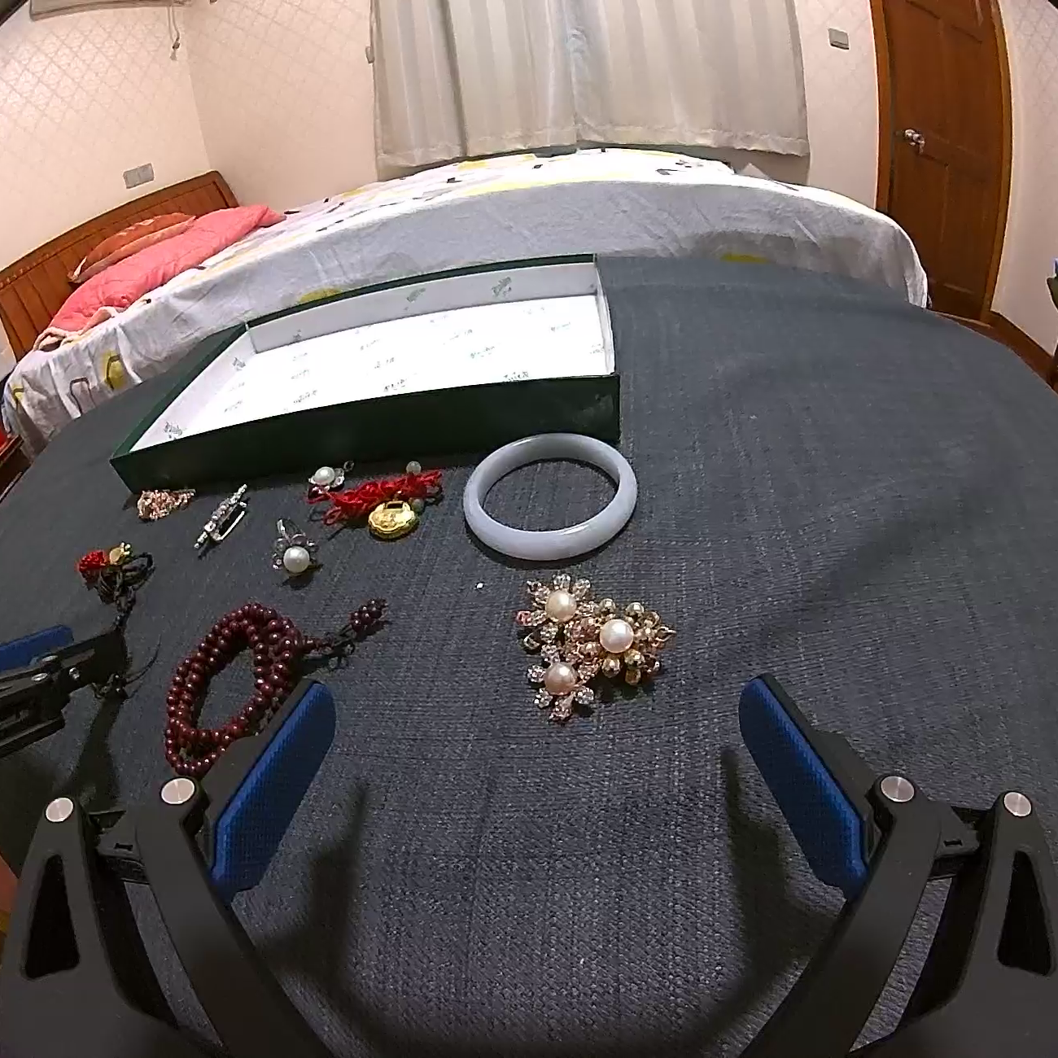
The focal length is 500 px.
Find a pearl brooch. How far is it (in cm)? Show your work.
Location: (581, 637)
Endpoints: (556, 575), (610, 678)
Size in pixels = √((610 - 556)² + (678 - 575)²) = 116 px
Real size ≈ 3.5 cm
Distance from the camera = focal length × real size / size in pixels = 500 × 3.5 / 116 = 15.1 cm
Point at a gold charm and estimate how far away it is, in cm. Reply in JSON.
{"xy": [391, 519], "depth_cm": 19.7}
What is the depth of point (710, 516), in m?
0.183
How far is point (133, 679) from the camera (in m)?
0.161
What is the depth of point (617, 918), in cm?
9.6
